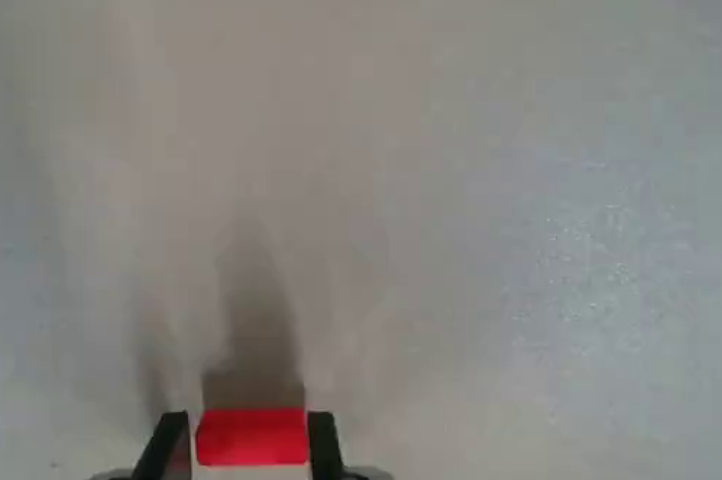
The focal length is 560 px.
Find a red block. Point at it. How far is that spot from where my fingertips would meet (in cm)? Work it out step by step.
Where the fingertips would meet: at (252, 438), depth ~ 15.6 cm
Red block: at (233, 435), depth ~ 15.1 cm
Forward = object depth - fingertip depth = 15.1 - 15.6 = -0.5 cm
Right of the fingertips ~ -0.5 cm
Down from the fingertips ~ -0.2 cm
Distance = sqrt(forward**2 + right**2 + down**2) = sqrt((-0.5)**2 + (-0.5)**2 + (-0.2)**2) = 0.7 cm
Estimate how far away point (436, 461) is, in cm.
16.9
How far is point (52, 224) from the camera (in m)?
0.159
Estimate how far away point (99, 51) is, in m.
0.150
